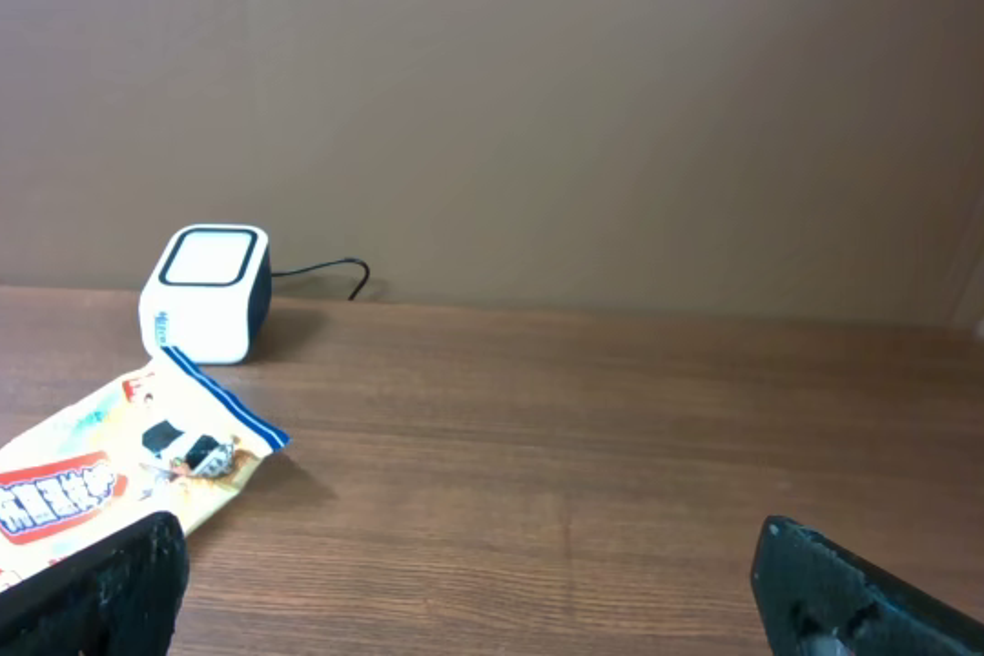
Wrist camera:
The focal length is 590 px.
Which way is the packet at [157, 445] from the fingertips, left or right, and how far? Left 181 millimetres
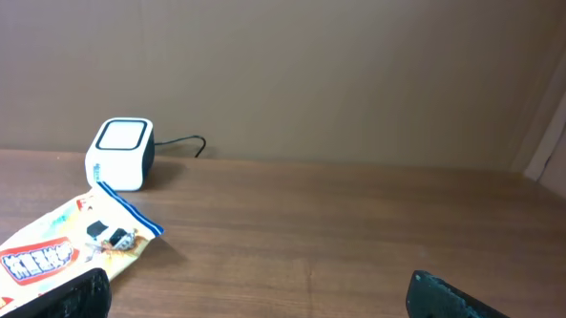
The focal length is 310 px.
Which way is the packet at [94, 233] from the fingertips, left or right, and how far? Left 181 millimetres
